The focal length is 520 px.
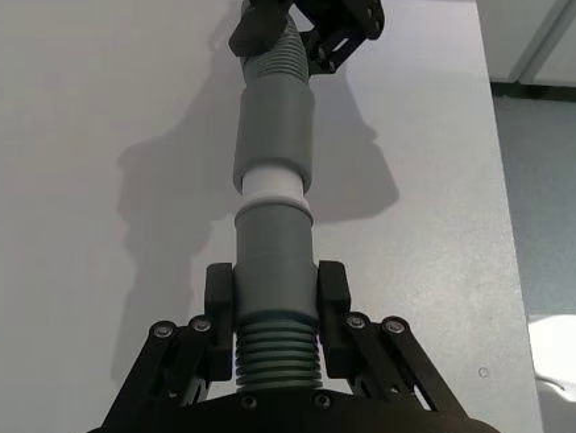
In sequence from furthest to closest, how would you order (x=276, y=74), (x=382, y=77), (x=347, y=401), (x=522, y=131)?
(x=522, y=131), (x=382, y=77), (x=276, y=74), (x=347, y=401)

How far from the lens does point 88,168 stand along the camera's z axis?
281mm

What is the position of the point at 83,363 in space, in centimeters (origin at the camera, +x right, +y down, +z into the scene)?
(-8.7, 6.3, 21.6)

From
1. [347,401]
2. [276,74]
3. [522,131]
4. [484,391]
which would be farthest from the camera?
[522,131]

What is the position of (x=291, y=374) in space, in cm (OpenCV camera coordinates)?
(0.1, 4.7, 15.4)

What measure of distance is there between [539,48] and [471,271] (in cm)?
142.2

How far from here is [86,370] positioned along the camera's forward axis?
0.215 metres

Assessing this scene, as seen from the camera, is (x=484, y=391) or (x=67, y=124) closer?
(x=484, y=391)

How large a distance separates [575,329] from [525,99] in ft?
3.233

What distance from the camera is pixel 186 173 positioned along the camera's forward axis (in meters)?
0.297

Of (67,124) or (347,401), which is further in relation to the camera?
(67,124)

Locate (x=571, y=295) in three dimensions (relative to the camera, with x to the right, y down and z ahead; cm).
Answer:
(65.6, 18.2, 123.5)

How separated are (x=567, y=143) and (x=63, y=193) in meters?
1.616

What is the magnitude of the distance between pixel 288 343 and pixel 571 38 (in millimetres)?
1576

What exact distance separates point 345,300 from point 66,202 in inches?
6.62

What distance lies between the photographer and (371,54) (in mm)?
368

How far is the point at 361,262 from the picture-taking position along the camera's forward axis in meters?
0.277

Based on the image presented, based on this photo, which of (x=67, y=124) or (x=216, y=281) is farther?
(x=67, y=124)

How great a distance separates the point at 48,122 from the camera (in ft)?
0.958

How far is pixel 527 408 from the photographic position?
0.788 ft

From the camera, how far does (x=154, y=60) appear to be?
1.134 ft

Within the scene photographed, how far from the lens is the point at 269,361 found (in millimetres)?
155

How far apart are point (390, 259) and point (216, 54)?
7.46 inches
